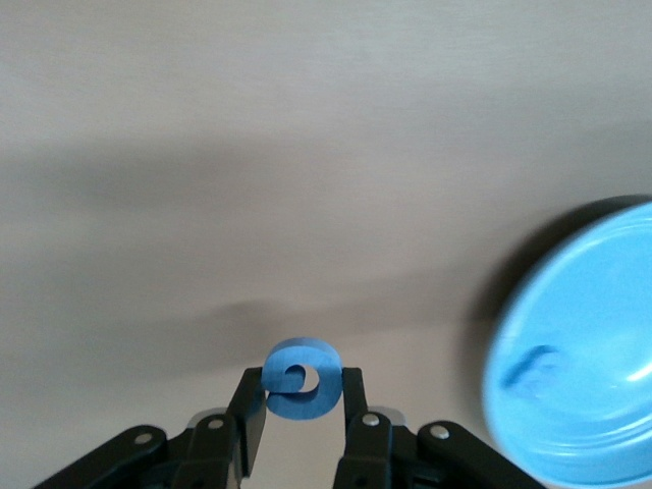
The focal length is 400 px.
Can you estimate how far the point at (264, 141) is from the point at (371, 154) (mm)? Number only. 51
how far is the point at (515, 80) from the point at (270, 214) in real life
I need it in mm. Number only. 136
Which one is closer up, the point at (515, 80) or the point at (97, 38)? point at (97, 38)
